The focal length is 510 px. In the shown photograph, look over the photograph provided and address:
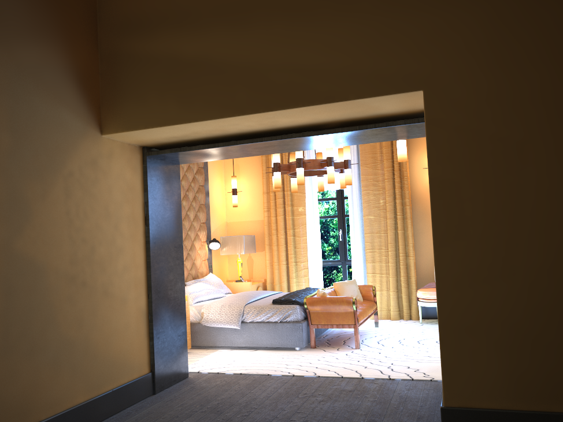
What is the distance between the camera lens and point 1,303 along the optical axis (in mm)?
3100

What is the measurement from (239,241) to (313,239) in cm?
122

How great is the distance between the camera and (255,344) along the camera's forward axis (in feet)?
20.0

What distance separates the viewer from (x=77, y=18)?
155 inches

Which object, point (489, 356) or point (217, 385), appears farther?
point (217, 385)

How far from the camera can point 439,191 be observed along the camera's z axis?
3.24m

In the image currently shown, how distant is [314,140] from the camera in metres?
4.29

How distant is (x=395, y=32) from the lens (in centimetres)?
338

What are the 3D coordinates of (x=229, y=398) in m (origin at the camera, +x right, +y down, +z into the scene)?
(-0.44, 1.56, 4.26)

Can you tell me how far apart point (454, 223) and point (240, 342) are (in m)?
3.67

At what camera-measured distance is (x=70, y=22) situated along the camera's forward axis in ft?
12.7

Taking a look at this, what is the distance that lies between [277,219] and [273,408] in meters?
4.74

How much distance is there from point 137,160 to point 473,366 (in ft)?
10.4

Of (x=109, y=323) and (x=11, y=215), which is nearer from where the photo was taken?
(x=11, y=215)

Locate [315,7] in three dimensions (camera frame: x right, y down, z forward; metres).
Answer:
(0.24, -1.41, 3.56)

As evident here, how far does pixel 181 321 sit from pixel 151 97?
2.19 metres

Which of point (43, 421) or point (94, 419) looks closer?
point (43, 421)

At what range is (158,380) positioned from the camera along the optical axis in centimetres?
452

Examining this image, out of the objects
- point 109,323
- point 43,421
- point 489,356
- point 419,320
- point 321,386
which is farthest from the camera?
point 419,320

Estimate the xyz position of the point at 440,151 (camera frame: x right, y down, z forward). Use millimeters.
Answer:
(1009, -377, 3248)

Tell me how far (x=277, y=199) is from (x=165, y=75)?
4.67 meters

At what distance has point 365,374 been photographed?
4737 millimetres

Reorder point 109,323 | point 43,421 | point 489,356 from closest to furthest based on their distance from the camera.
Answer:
point 489,356
point 43,421
point 109,323
